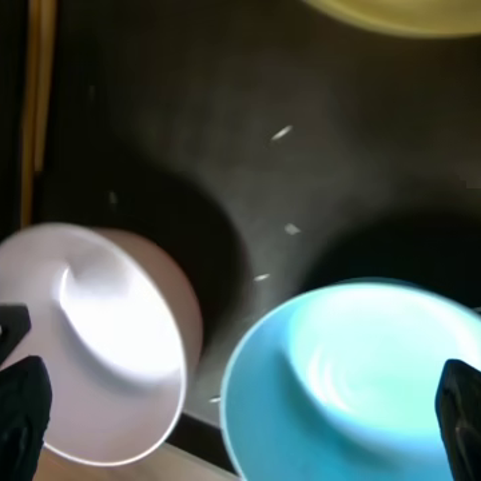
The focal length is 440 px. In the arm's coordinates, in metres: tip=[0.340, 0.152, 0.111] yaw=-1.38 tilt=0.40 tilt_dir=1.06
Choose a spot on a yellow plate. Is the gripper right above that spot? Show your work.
Yellow plate: pixel (438, 20)
Where the gripper would land: (315, 272)
Error right in the image ≈ 0.045 m
Error up in the image ≈ 0.104 m
Image right, in the arm's axes = (cos(yaw), sin(yaw)) = (cos(-1.38), sin(-1.38)) = (0.190, -0.982)
Image up, in the arm's axes = (-sin(yaw), cos(yaw)) = (0.982, 0.190)
Move = error right · image right + error up · image up = 0.045 · (0.190, -0.982) + 0.104 · (0.982, 0.190) = (0.111, -0.024) m
Goal = tip + move = (0.340, 0.152) + (0.111, -0.024) = (0.451, 0.128) m
Length of the move = √(0.111² + (-0.024)²) = 0.114 m
Lined up (within 0.02 m)? 0.114 ≥ 0.02, so no
